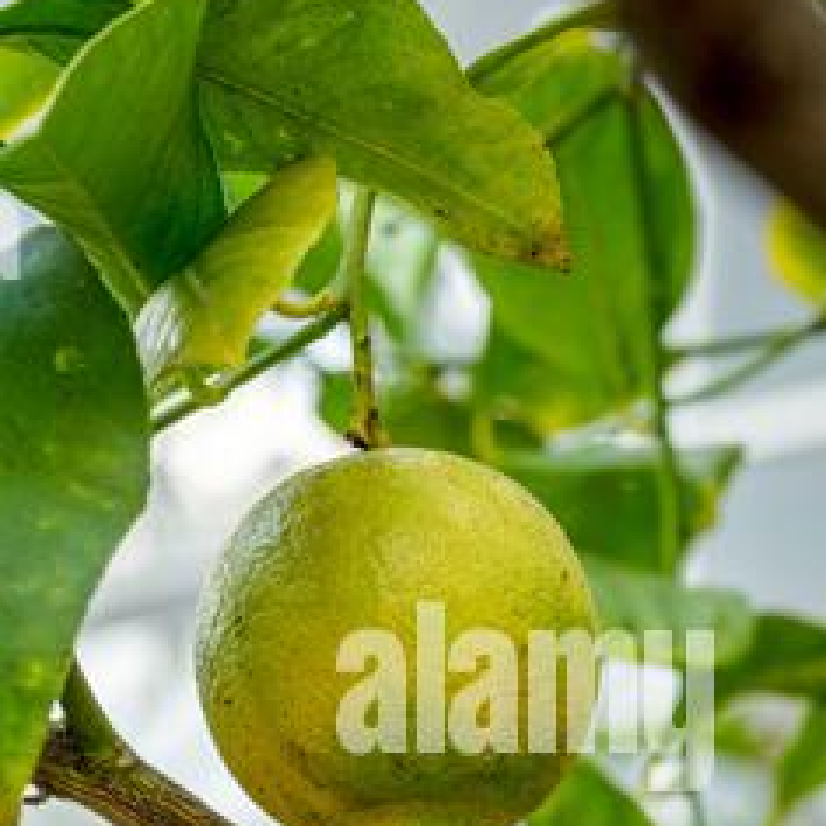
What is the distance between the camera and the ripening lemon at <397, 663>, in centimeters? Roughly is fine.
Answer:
63 cm
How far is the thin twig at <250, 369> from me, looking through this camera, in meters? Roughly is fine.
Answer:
0.69 m
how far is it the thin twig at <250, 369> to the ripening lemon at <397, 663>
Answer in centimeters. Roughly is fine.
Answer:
9 cm
